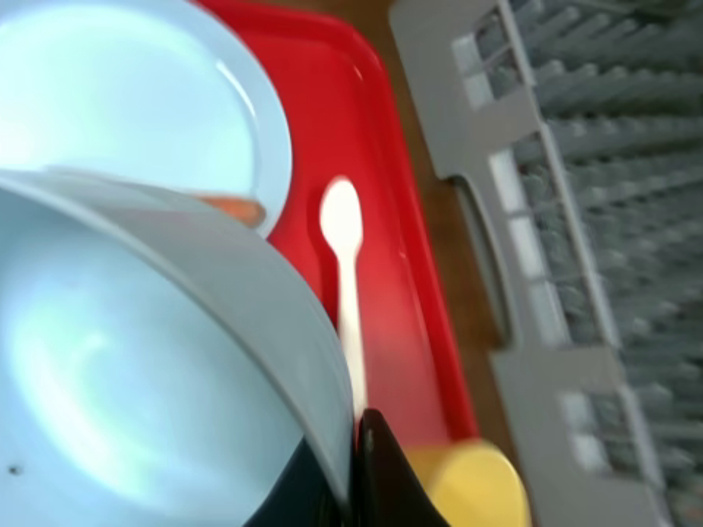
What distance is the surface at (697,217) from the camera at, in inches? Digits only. 22.9
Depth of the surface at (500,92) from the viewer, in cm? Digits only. 34.9
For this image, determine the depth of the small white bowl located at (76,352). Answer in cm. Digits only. 12.9
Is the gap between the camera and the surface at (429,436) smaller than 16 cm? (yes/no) no
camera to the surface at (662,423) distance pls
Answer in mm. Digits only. 401
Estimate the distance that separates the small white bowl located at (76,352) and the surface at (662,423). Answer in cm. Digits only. 45.1
